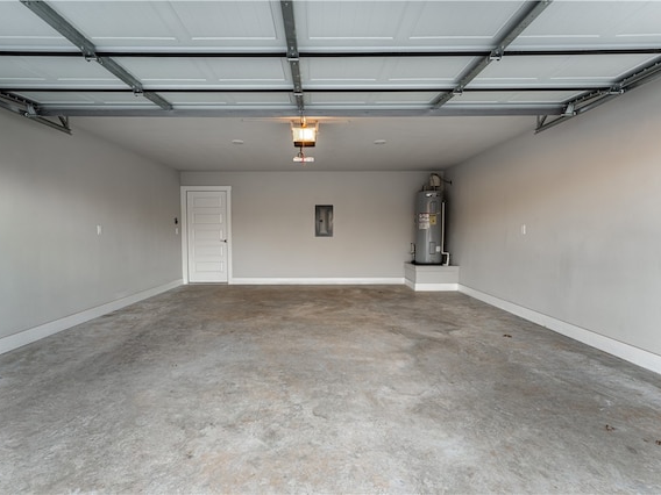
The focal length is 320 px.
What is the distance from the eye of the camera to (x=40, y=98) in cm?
302

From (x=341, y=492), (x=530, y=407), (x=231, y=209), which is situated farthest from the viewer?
(x=231, y=209)

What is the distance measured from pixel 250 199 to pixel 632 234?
6181 mm

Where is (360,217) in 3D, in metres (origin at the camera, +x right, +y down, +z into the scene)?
(0.65, -0.67, 7.34)

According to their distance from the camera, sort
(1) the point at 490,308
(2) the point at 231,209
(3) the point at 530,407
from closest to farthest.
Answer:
(3) the point at 530,407, (1) the point at 490,308, (2) the point at 231,209

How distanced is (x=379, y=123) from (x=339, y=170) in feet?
10.3

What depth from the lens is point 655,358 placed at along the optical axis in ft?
9.40

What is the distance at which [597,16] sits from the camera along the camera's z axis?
1.99 meters

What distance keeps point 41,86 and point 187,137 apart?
1780 millimetres

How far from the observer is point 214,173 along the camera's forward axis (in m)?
7.08

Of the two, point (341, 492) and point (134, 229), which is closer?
point (341, 492)

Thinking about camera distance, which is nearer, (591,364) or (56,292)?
(591,364)

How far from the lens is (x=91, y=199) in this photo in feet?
14.0

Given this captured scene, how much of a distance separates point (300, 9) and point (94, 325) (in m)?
4.25

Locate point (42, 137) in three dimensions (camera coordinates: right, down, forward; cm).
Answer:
(-324, -124, 352)

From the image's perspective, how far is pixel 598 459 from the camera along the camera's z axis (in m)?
1.76

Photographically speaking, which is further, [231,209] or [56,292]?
[231,209]

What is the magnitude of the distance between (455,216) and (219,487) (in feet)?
20.8

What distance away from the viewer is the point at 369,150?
5.34 m

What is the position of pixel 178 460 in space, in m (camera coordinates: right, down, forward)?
(-0.79, 1.11, 1.65)

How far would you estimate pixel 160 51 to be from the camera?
2258mm

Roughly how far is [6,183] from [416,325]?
4757 mm

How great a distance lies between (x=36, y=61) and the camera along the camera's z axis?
233cm
